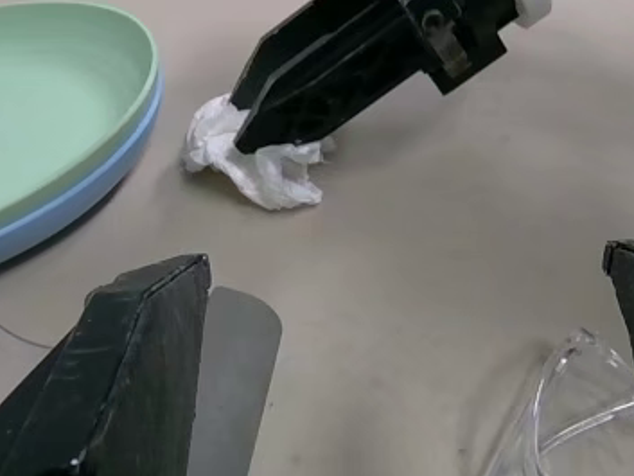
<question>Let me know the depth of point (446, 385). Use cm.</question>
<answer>approximately 19.8 centimeters</answer>
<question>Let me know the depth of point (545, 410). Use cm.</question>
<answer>approximately 19.0 centimeters</answer>
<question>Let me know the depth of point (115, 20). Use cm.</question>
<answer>approximately 33.3 centimeters</answer>
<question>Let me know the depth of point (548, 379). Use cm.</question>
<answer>approximately 19.6 centimeters</answer>
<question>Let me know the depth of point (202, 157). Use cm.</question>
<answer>approximately 26.5 centimeters</answer>
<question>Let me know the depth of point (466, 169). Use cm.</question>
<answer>approximately 26.3 centimeters</answer>
